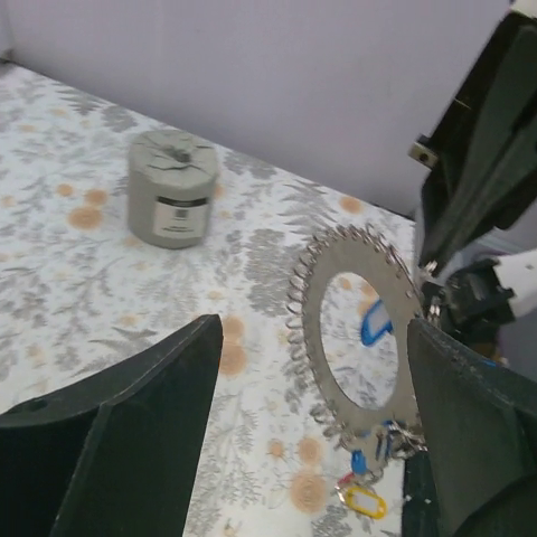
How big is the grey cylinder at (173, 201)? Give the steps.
Real span ≈ 14.9 cm
Edge pixels: (173, 130), (173, 247)
Apparent span = 247 - 130 = 117 px
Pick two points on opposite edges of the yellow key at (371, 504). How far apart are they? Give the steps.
Real span ≈ 4.9 cm
Edge pixels: (345, 493), (386, 511)
Apparent span = √((386 - 345)² + (511 - 493)²) = 45 px
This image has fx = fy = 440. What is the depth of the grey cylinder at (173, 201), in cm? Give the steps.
Distance = focal length × real span / apparent span = 440 × 14.9 / 117 = 56.0 cm
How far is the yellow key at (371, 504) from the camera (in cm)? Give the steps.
Distance = focal length × real span / apparent span = 440 × 4.9 / 45 = 47.9 cm
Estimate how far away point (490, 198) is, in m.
0.212
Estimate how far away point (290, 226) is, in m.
0.684
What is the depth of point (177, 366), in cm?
10.3
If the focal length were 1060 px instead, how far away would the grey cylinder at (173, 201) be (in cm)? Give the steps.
Distance = focal length × real span / apparent span = 1060 × 14.9 / 117 = 135.0 cm
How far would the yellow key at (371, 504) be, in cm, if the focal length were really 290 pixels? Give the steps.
Distance = focal length × real span / apparent span = 290 × 4.9 / 45 = 31.6 cm
